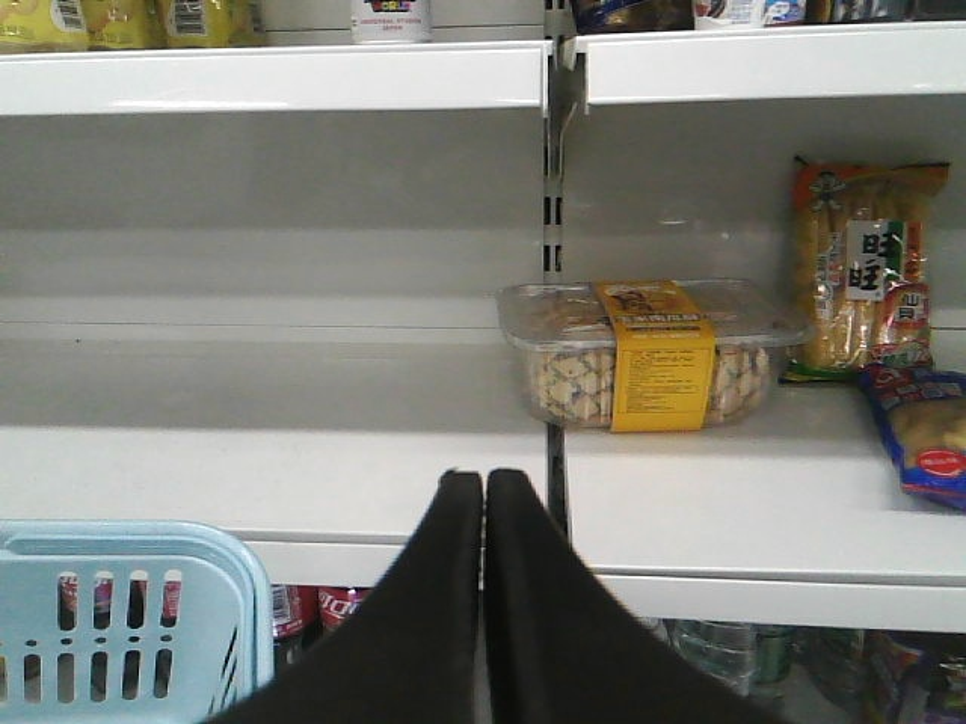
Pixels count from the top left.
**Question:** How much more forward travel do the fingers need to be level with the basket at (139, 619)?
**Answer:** 212 millimetres.

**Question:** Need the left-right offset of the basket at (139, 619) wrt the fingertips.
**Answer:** Left: 178 millimetres.

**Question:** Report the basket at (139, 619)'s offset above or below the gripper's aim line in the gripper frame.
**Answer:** Down: 207 millimetres.

